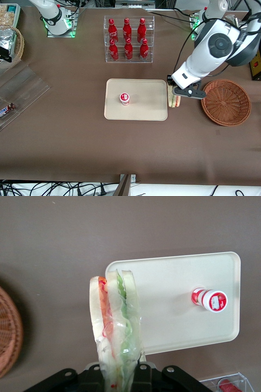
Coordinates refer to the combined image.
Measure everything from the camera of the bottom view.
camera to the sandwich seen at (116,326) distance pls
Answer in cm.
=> ~12.3 cm
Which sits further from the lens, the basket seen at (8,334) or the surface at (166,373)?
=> the basket seen at (8,334)
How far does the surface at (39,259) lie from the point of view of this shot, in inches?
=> ~15.0 in
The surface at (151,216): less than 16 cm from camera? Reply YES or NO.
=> NO
